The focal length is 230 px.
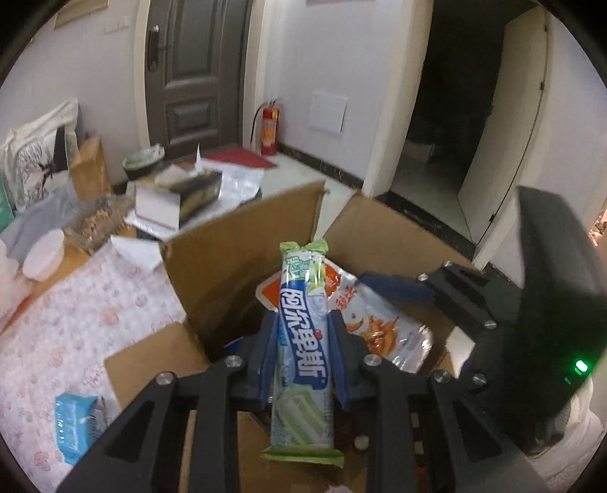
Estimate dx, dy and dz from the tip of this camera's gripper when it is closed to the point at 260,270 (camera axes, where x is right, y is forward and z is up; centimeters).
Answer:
(-3.4, 5.8, 2.3)

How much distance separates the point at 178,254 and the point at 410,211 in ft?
5.268

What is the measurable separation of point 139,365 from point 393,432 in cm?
15.2

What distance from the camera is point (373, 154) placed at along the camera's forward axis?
1.336 meters

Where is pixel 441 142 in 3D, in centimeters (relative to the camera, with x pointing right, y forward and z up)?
(170.4, 220.8, 139.7)

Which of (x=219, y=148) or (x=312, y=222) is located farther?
(x=219, y=148)

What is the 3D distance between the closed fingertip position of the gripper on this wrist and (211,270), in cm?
6.7

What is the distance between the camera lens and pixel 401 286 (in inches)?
6.06

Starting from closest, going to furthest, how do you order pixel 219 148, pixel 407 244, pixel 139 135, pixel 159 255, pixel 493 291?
pixel 493 291 < pixel 407 244 < pixel 159 255 < pixel 139 135 < pixel 219 148

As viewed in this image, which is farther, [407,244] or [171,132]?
[171,132]

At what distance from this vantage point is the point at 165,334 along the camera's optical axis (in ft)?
0.446

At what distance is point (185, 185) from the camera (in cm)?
31.4

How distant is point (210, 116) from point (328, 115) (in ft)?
3.417

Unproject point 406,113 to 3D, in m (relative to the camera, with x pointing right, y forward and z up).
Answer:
(0.687, 1.205, 0.941)

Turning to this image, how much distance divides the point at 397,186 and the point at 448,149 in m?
1.334

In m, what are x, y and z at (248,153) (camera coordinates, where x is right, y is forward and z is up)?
(-0.489, 1.936, 0.945)

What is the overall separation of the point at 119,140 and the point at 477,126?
3.358 m

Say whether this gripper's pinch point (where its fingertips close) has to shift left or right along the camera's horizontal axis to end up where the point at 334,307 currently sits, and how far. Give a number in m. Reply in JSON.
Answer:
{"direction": "right", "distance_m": 0.023}

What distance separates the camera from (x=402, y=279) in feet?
0.511

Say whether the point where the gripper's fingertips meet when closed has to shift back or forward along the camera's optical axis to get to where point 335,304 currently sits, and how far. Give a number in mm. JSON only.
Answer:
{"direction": "forward", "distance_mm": 34}

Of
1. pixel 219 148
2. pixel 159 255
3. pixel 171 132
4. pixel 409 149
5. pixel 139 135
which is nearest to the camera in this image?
pixel 159 255

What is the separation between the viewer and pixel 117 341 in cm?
22.2

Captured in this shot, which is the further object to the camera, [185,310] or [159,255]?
[159,255]

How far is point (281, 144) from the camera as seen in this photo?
188.1 centimetres

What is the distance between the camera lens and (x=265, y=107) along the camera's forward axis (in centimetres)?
162.1

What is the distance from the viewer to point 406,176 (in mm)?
1943

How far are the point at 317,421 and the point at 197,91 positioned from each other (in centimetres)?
213.0
